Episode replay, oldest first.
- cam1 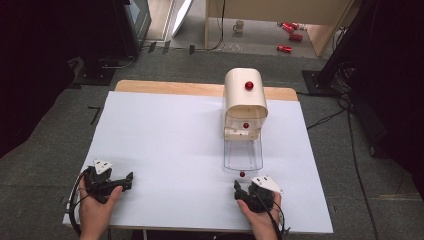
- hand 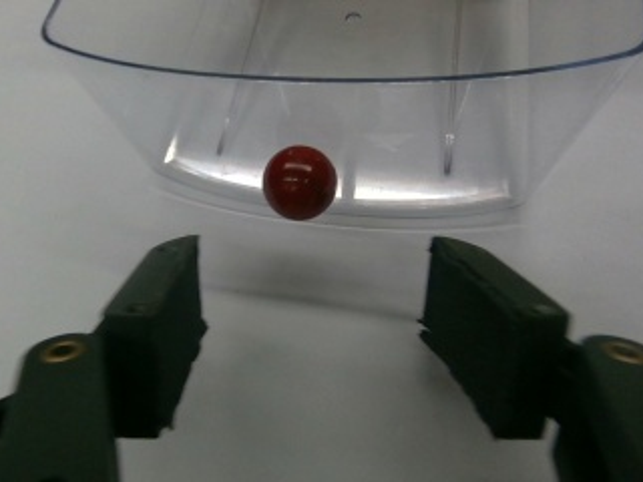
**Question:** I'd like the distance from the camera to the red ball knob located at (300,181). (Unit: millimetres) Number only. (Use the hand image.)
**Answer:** 94

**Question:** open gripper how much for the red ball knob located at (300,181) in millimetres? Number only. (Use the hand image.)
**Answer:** 17

